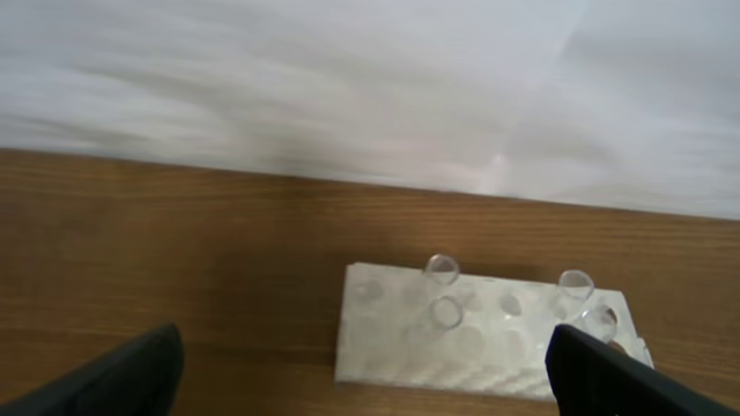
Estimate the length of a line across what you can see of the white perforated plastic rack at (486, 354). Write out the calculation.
Real span ~ 18.1 cm
Opposite edges: (342, 313), (644, 341)
Span in pixels = sqrt((644 - 342)**2 + (341 - 313)**2) = 303 px
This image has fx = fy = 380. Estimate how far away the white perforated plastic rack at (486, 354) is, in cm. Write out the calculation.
Depth = focal length * real span / span in pixels = 380 * 18.1 / 303 = 22.7 cm
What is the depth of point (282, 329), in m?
0.298
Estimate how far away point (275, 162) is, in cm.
37.6
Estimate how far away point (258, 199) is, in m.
0.368
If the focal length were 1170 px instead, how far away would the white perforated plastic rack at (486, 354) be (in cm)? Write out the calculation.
Depth = focal length * real span / span in pixels = 1170 * 18.1 / 303 = 69.9 cm
